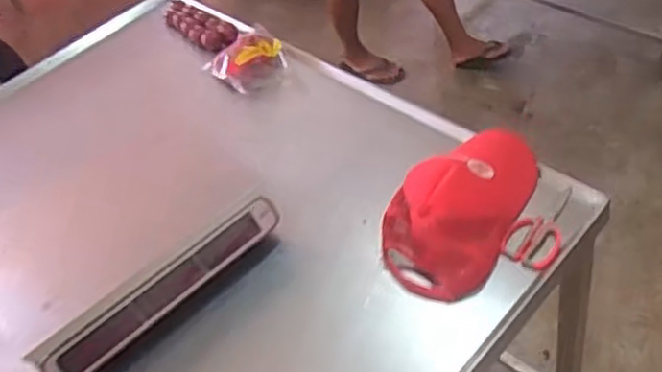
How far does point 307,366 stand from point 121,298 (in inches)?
10.48

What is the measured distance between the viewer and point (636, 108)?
2.522 meters

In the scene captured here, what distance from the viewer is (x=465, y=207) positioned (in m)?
1.022

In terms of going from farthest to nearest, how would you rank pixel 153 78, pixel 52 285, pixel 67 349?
pixel 153 78, pixel 52 285, pixel 67 349

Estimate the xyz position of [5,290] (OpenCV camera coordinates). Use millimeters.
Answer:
(-491, 166, 1191)

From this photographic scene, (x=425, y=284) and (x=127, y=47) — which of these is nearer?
(x=425, y=284)

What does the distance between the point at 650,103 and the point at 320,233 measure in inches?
75.74

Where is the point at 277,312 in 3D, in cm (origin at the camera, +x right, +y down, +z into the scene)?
(-7.1, 18.4, 103.7)

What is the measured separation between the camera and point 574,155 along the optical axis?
95.29 inches

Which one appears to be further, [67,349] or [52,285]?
[52,285]

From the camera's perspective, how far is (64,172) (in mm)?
1518

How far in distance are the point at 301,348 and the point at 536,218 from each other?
15.65 inches

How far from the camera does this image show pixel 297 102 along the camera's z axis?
1452mm

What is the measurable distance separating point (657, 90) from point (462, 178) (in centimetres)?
192.3

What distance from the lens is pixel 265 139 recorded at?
1434 mm

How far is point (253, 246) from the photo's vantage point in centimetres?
108.9

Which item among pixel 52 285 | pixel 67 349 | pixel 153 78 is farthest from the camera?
pixel 153 78

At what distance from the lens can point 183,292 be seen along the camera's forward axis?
105.4cm

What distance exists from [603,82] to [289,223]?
6.569ft

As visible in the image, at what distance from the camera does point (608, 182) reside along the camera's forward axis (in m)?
2.294

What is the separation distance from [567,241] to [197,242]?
545mm

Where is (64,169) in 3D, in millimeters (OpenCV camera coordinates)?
(-516, -31, 1523)
